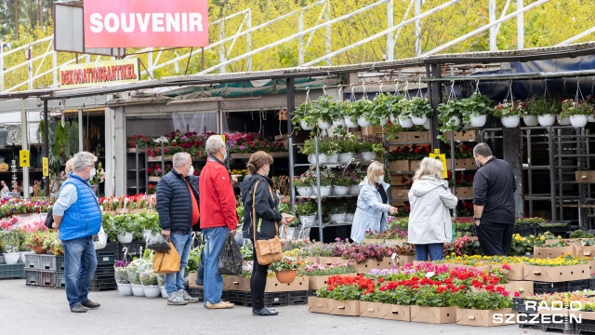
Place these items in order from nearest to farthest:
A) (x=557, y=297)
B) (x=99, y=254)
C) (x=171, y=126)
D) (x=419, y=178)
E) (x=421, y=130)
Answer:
1. (x=557, y=297)
2. (x=419, y=178)
3. (x=99, y=254)
4. (x=421, y=130)
5. (x=171, y=126)

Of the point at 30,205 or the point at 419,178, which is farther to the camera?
the point at 30,205

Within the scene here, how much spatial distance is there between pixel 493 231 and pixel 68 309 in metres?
5.29

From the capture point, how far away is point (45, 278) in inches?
559

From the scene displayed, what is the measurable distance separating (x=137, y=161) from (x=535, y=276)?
1422 centimetres

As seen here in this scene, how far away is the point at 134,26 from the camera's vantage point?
21156 mm

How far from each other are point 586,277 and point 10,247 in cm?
942

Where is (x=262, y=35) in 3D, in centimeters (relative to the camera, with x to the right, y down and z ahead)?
(-104, -392, 2845)

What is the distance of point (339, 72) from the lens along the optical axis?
16.0 m

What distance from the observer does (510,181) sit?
11.6 meters

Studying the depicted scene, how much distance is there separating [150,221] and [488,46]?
1059cm

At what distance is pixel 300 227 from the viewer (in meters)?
16.4

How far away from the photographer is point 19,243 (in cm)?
1571

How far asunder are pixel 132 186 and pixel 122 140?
1.18 metres

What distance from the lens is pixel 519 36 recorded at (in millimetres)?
17062

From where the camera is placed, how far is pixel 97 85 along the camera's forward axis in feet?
68.8

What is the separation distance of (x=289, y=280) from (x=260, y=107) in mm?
8609

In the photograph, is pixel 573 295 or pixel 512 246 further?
pixel 512 246

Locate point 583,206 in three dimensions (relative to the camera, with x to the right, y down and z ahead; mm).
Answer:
(5169, 698, 17250)

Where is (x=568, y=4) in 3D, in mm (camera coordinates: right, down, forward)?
(6648, -4003, 23406)

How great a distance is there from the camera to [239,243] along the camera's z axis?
1307 cm

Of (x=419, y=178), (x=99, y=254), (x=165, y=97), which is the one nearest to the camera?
(x=419, y=178)

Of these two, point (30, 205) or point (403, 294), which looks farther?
point (30, 205)
